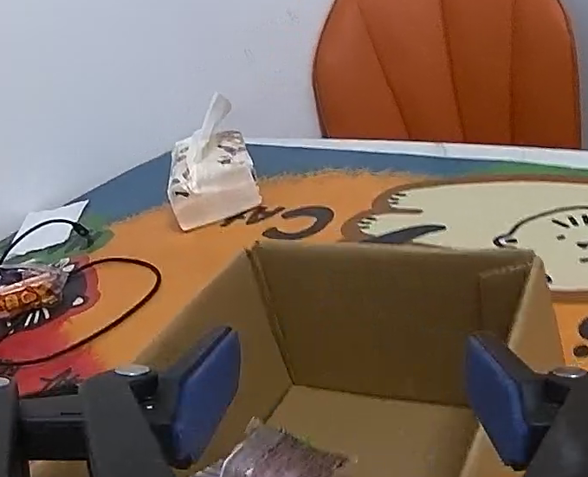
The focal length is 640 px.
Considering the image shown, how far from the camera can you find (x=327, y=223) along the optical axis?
1.916 feet

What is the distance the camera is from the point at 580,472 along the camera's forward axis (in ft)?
0.222

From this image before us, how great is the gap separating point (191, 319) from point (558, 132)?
2.935 feet

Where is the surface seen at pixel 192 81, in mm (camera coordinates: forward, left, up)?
(1003, 163, 246)

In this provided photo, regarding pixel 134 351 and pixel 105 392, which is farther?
pixel 134 351

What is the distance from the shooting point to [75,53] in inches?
33.89

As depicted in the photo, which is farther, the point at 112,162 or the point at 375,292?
the point at 112,162

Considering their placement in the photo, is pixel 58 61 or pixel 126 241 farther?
pixel 58 61

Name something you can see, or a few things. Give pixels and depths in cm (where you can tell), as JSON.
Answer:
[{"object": "cardboard box", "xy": [383, 309], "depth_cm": 31.7}, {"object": "pinkish clear packet", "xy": [283, 469]}]

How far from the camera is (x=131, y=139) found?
0.947m

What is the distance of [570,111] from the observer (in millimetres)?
992

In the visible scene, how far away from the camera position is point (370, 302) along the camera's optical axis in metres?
0.320

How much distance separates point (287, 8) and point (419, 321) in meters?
0.912

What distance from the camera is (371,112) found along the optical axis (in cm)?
115.5

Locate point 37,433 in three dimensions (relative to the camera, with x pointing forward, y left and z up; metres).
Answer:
(0.092, 0.040, -0.031)

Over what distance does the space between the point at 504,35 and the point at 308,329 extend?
87.2 centimetres

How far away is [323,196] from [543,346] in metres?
0.414

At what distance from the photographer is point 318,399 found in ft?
1.196
